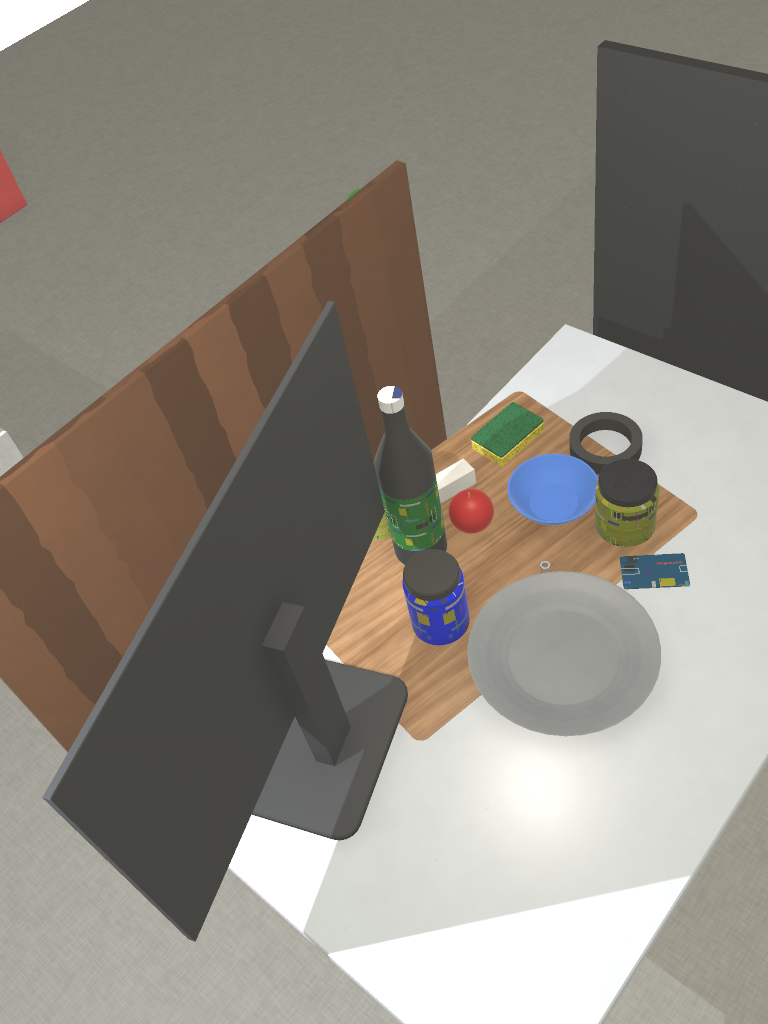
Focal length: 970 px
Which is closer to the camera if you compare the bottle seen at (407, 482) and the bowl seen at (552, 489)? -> the bottle
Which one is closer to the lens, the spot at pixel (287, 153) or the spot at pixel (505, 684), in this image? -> the spot at pixel (505, 684)
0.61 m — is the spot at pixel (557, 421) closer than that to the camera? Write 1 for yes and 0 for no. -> 0
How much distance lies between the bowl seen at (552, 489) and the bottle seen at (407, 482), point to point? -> 0.29 m
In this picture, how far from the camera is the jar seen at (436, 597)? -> 1.20 m
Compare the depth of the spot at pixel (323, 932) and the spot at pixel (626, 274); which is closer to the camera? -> the spot at pixel (323, 932)
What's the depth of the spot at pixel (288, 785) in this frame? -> 1.18 m
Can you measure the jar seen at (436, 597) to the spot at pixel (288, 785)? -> 0.29 m
